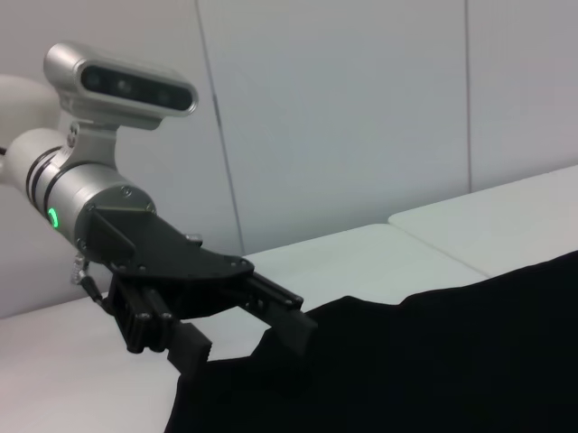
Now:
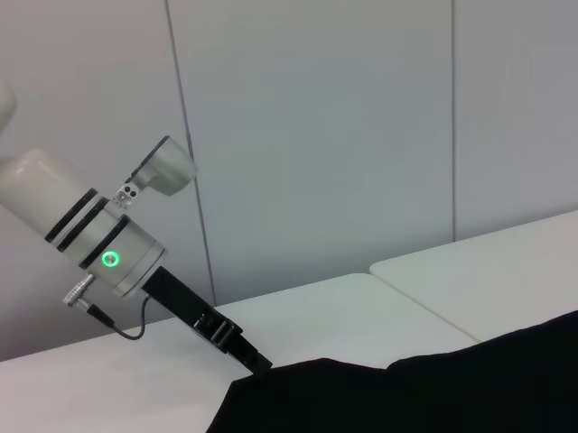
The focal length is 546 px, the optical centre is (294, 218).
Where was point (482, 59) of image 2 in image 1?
[495, 12]
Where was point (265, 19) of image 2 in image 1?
out of view
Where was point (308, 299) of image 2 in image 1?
[330, 248]
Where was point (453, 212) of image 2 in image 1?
[469, 164]
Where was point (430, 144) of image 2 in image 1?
[445, 98]
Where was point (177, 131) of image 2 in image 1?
[203, 93]
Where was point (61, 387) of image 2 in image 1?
[111, 325]
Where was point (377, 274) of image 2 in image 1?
[395, 224]
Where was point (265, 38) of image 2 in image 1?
[282, 0]
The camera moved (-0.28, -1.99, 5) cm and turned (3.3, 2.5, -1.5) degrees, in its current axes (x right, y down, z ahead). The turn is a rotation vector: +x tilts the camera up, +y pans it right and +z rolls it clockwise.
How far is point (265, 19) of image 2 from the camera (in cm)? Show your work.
Same point in image 1: out of view, so can't triangulate
Depth by eye ≈ 71.6 cm
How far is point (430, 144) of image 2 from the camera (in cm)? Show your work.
Same point in image 1: (445, 98)
Lens distortion: small
Corrected for the turn = (445, 98) rotated by (-3.3, -2.5, 1.5) degrees = (421, 135)
Parallax in x = 421 − 430 = -9 px, too small to triangulate
Depth by eye ≈ 83.5 cm
